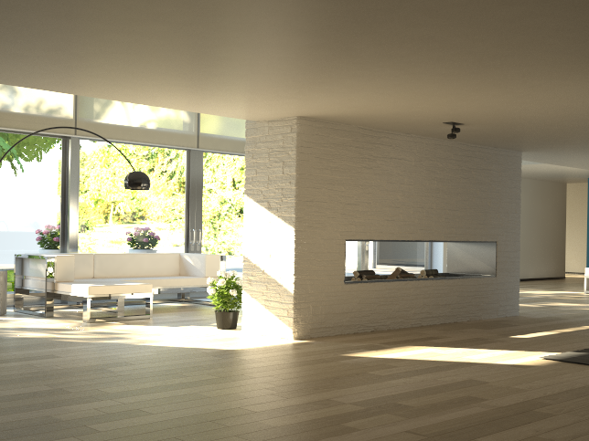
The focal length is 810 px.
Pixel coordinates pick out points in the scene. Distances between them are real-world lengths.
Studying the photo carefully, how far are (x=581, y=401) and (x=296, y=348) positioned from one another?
2525mm

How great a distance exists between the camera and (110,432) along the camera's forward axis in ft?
12.2

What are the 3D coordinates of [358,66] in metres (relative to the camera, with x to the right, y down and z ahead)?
(0.39, -0.94, 4.94)

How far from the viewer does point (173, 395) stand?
15.0ft

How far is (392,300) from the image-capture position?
7980mm

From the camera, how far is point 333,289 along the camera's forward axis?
24.2 ft

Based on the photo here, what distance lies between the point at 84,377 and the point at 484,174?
550 centimetres

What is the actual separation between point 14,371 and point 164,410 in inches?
62.1

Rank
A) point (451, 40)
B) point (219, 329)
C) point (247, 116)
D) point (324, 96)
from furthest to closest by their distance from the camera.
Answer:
1. point (219, 329)
2. point (247, 116)
3. point (324, 96)
4. point (451, 40)

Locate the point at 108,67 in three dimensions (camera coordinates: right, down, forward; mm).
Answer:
(-1167, -964, 5108)

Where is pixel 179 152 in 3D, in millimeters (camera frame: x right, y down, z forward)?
(-1582, -945, 11201)

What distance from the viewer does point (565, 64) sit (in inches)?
188

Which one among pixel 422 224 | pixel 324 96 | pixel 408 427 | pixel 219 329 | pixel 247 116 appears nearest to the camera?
pixel 408 427

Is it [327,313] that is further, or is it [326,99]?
[327,313]

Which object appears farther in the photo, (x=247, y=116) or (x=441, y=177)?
(x=441, y=177)

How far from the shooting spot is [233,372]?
5371mm

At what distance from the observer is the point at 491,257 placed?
9.33 metres

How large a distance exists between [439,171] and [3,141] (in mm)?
5065

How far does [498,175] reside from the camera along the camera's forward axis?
931 cm

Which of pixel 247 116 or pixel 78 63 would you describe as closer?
pixel 78 63

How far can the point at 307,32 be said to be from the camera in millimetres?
4136

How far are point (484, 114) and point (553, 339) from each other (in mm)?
2229

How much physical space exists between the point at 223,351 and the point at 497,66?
3007 millimetres
